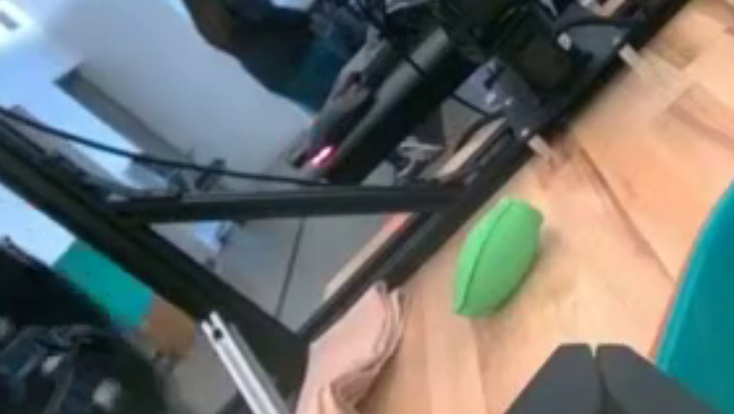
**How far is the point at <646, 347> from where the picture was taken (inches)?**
From the lens, the point at <646, 347> is about 16.3 inches away.

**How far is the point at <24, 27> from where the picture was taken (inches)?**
From the lens, the point at <24, 27> is about 192.3 inches away.

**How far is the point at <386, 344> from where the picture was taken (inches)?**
From the lens, the point at <386, 344> is about 27.1 inches away.

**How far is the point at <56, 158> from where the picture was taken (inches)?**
From the lens, the point at <56, 158> is about 30.0 inches away.

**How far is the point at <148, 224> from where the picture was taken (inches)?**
From the lens, the point at <148, 224> is about 30.6 inches away.

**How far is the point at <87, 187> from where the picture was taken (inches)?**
From the lens, the point at <87, 187> is about 30.1 inches away.

